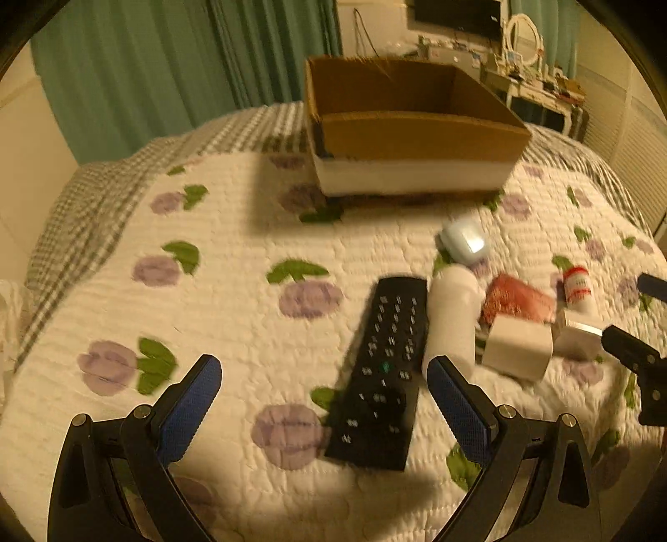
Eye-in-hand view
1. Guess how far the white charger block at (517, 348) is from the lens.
The depth is 13.0 cm.
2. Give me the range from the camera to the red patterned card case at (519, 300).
The depth is 18.5 cm.
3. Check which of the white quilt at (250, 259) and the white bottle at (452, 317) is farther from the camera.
the white quilt
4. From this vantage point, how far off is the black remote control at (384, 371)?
14.1 cm, roughly.
